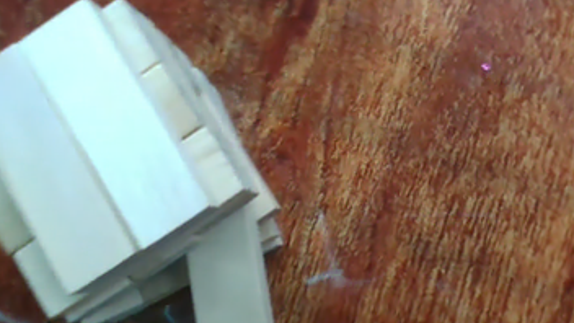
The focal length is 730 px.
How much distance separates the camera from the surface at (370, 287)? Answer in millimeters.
310 mm
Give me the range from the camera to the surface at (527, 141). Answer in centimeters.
30.6 cm
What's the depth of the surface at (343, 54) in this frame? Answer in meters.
0.322 m
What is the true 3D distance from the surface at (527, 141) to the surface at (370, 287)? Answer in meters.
0.090 m
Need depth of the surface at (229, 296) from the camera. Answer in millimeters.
260 mm
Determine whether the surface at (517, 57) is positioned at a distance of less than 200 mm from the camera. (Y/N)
N
